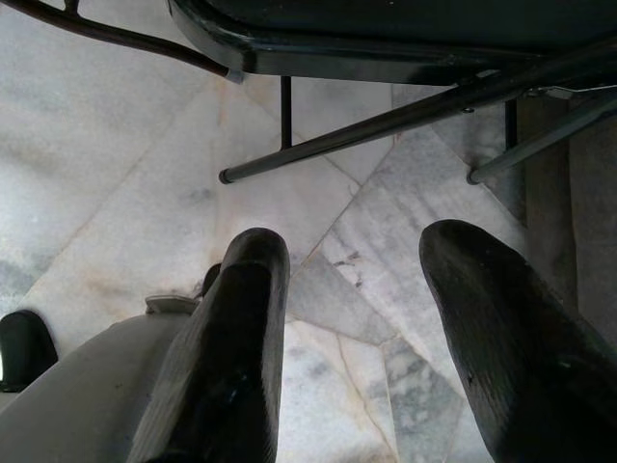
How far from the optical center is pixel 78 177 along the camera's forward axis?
0.622 meters

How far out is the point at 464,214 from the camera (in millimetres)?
704

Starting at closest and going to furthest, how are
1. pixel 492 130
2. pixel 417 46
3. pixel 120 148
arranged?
1. pixel 417 46
2. pixel 120 148
3. pixel 492 130

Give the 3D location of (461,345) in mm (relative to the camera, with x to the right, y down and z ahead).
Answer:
(32, 25, 80)

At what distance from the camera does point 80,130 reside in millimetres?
621

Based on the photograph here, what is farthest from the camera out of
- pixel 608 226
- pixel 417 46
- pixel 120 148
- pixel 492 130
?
pixel 492 130

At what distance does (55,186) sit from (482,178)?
2.315 ft

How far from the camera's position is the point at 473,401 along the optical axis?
0.076 m

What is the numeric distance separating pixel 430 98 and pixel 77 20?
0.376m

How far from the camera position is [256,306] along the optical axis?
0.066m

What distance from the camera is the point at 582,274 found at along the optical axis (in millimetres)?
482

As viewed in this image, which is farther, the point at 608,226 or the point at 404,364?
the point at 404,364

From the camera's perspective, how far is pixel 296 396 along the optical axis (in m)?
0.666

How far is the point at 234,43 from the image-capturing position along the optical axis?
0.820ft

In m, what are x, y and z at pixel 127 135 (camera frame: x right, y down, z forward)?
(-0.294, -0.149, 0.627)

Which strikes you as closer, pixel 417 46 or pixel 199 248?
pixel 417 46

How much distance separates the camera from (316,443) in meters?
0.670

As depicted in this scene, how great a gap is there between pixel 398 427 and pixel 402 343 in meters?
0.149

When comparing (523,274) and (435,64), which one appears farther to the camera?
(435,64)

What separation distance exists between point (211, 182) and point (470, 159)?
0.467 m

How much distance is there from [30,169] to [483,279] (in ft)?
2.401

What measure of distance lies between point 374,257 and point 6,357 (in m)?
0.614

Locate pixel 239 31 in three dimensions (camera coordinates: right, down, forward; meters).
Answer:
(-0.044, -0.125, 0.246)
